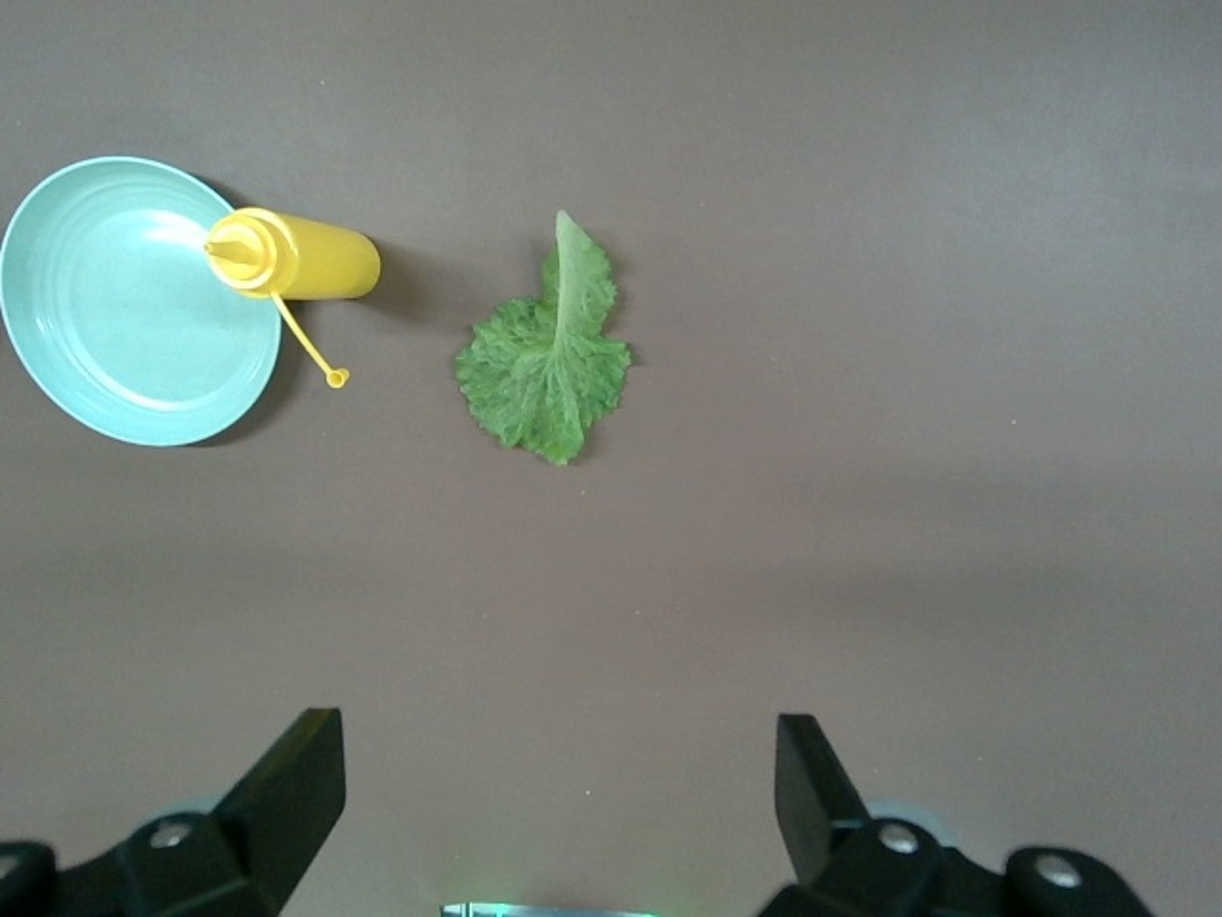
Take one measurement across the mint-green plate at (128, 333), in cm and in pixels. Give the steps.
Real size ~ 19.9 cm
Opposite edges: (73, 164), (194, 441)
Apparent size = sqrt((194 - 73)**2 + (441 - 164)**2) = 302 px
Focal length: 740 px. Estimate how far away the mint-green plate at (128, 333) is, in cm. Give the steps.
Distance from the camera = focal length * real size / apparent size = 740 * 19.9 / 302 = 48.8 cm
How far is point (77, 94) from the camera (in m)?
0.507
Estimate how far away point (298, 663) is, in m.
0.603
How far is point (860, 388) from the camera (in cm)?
53.8
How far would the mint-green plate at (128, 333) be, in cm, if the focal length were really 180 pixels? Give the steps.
Distance from the camera = focal length * real size / apparent size = 180 * 19.9 / 302 = 11.9 cm
